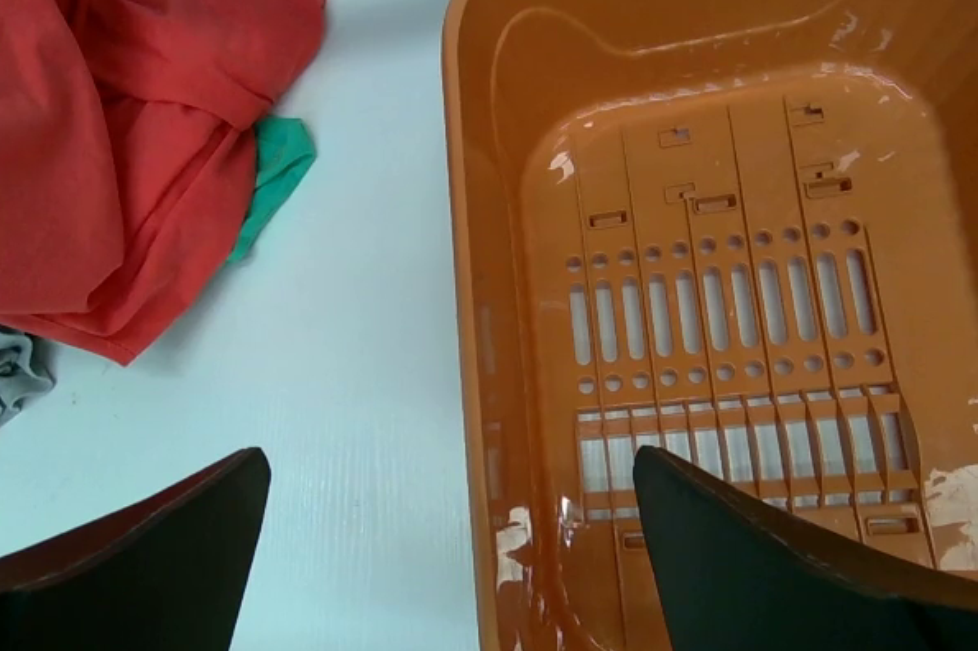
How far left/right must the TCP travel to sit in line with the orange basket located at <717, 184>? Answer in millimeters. 161 millimeters right, approximately.
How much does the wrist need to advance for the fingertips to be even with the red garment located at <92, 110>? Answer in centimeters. Close to 29.0 centimeters.
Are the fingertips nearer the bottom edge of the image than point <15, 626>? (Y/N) N.
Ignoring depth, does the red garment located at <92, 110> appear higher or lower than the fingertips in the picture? The red garment located at <92, 110> is higher in the picture.
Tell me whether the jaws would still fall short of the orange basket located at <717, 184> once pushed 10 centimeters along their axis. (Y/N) Y.
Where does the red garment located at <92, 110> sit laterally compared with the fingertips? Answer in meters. 0.216 meters left to line up with the red garment located at <92, 110>.
